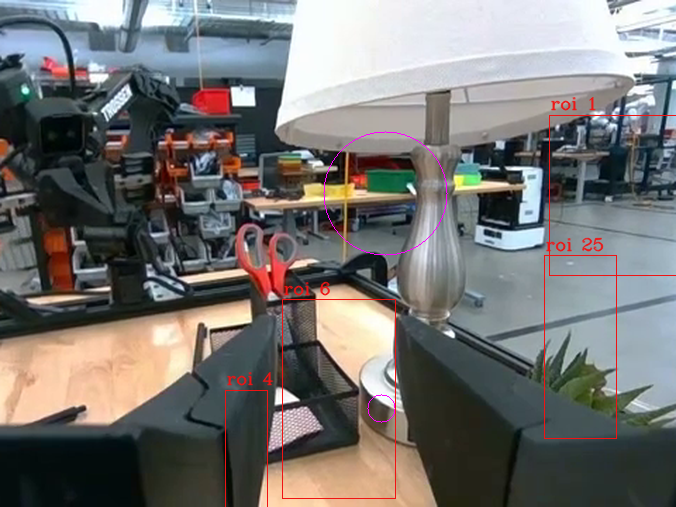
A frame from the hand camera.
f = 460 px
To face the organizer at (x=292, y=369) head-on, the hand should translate 1 cm left and 22 cm down.
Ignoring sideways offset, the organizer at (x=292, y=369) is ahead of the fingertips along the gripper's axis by 31 cm.
